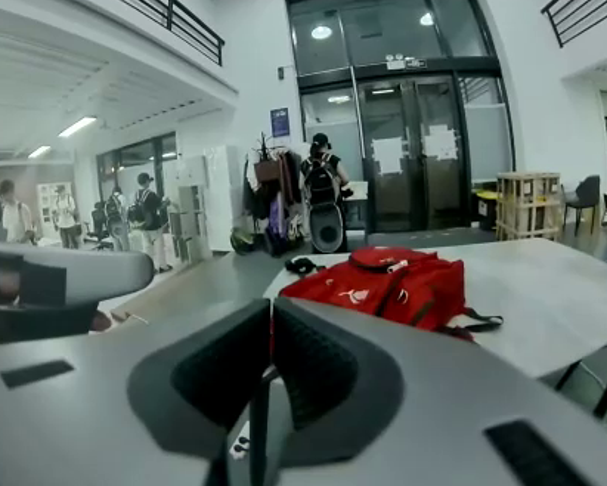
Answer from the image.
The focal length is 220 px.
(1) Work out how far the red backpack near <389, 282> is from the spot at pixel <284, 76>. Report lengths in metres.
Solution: 3.54
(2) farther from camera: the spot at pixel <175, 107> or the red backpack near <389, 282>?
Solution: spot at pixel <175, 107>
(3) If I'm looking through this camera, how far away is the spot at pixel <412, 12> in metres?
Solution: 2.39
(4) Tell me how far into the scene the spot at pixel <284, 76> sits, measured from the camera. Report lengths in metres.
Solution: 2.80
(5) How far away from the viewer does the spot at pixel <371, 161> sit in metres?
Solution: 3.32
